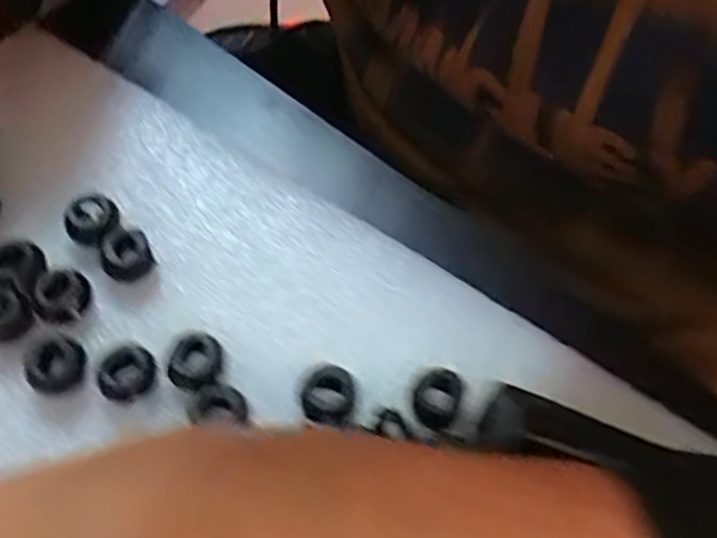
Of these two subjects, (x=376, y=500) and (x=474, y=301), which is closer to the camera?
(x=376, y=500)

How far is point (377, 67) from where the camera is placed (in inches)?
13.21

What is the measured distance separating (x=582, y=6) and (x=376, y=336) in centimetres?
12.1

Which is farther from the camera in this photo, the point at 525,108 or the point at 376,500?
the point at 525,108

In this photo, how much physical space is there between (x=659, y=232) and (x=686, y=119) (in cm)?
6.5

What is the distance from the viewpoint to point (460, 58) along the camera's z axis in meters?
0.276

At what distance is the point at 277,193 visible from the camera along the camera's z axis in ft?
0.863

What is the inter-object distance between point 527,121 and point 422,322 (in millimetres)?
83

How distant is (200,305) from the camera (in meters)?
0.244

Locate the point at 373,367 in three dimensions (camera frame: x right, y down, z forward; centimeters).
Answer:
(0.5, 3.2, 23.9)

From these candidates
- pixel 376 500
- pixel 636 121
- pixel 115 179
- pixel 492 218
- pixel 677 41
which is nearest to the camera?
pixel 376 500

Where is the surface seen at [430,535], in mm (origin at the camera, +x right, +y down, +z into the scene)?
(12, 45, 124)

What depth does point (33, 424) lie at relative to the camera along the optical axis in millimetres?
218

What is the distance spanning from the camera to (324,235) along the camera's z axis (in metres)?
0.257

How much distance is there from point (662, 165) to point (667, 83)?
0.099 feet

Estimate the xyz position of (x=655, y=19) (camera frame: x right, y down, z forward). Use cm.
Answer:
(8.3, -7.0, 20.9)

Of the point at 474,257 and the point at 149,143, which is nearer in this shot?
the point at 149,143

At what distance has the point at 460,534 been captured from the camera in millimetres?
124

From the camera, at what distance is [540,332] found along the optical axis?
24.1 centimetres

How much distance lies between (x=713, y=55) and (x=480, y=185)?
124 millimetres

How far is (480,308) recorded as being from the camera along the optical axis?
24.5 cm

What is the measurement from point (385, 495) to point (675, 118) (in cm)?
15.2

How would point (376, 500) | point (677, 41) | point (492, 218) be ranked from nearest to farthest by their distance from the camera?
point (376, 500) → point (677, 41) → point (492, 218)
